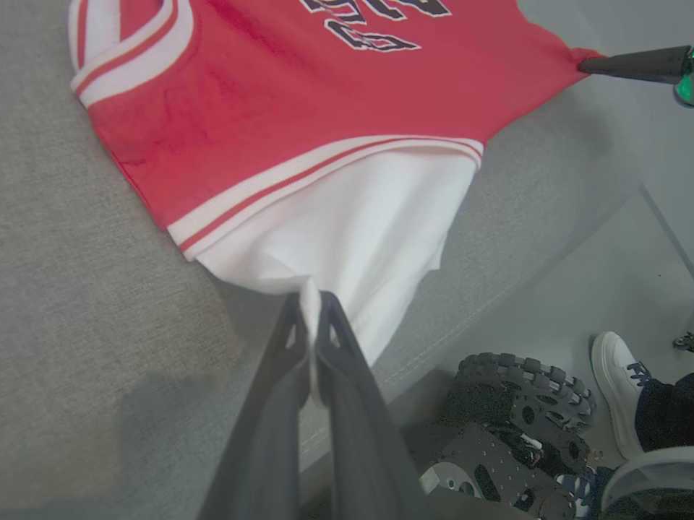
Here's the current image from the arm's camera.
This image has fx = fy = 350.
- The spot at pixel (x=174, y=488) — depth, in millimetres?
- I'd say 134 mm.
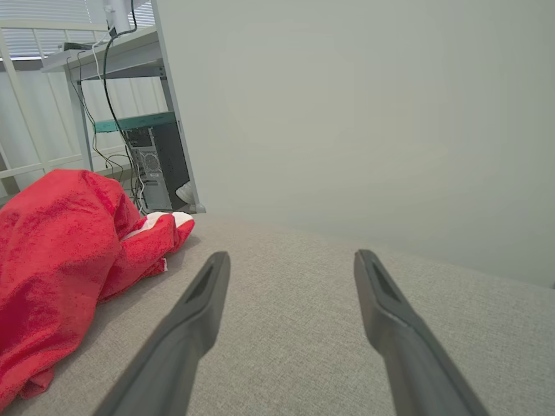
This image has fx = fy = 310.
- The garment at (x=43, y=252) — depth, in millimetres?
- I'd say 250 mm.
